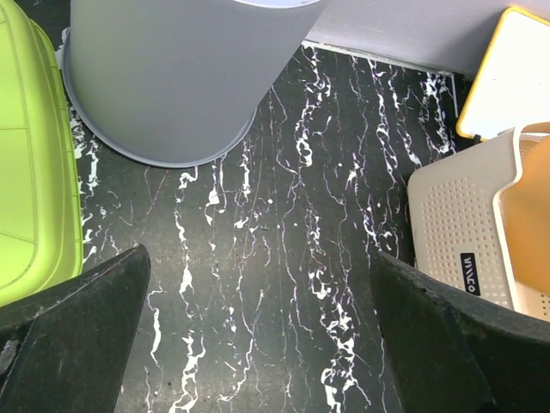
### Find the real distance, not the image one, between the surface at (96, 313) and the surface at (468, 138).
~71.8 centimetres.

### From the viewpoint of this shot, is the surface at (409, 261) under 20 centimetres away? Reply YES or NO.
NO.

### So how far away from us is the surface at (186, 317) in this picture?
~43.7 centimetres.

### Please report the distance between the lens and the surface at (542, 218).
~43.8 centimetres.

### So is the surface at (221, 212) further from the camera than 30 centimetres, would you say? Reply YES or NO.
YES.

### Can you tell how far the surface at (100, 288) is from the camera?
~10.3 centimetres.

